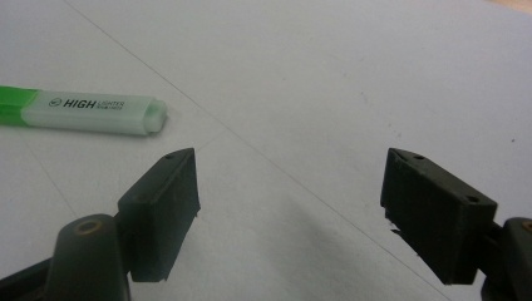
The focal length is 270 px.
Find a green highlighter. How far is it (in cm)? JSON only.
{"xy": [88, 113], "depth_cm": 15.8}
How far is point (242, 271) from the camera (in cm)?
12.2
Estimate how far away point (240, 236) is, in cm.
13.2
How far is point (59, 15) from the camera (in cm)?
25.1
